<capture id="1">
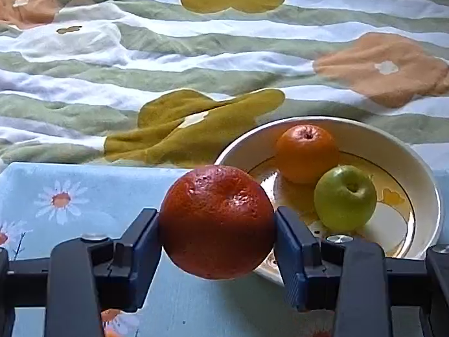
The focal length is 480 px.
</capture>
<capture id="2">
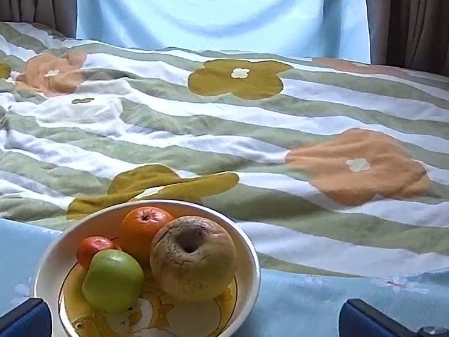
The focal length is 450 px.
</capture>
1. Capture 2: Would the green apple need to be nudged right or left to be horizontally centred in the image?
right
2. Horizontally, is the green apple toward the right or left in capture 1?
right
